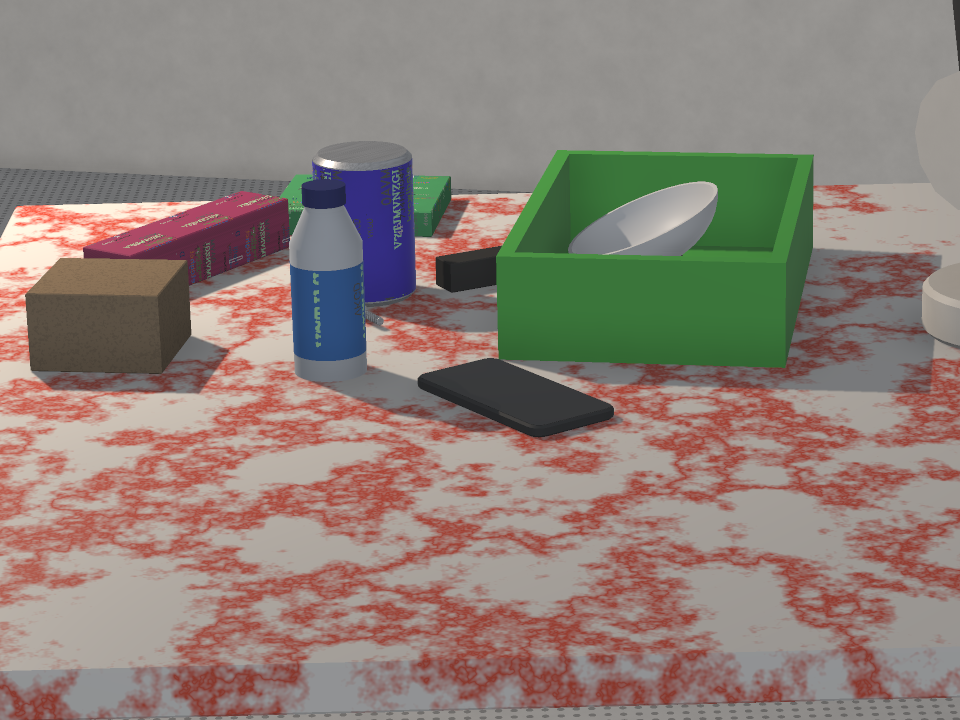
depth to the surface at (x=213, y=161) (m) = 5.77
the phone at (x=515, y=397) z-depth (m) = 2.06
3D dist the box at (x=467, y=269) to the surface at (x=535, y=236) (m) = 0.09
true distance the phone at (x=515, y=397) to the surface at (x=478, y=366) (m) = 0.07
the bowl at (x=652, y=223) distance to camera (m) = 2.36
the bowl at (x=652, y=223)–the surface at (x=819, y=427) distance (m) = 0.39
